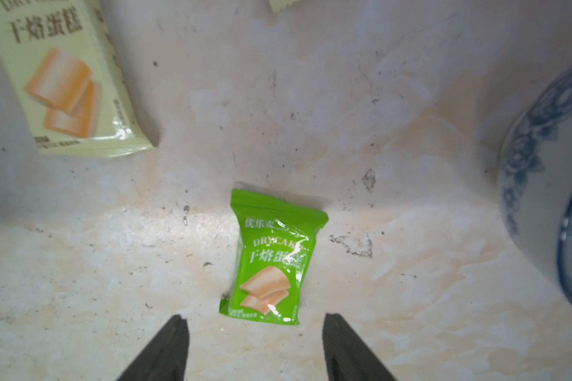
Counting only the direction the gripper points, the green packet near x=278, y=226 is ahead of the jaw tips by 0.039 m.
Depth aside, aligning with the green packet near x=278, y=226 needs a move of 0.006 m to the right and 0.013 m up.
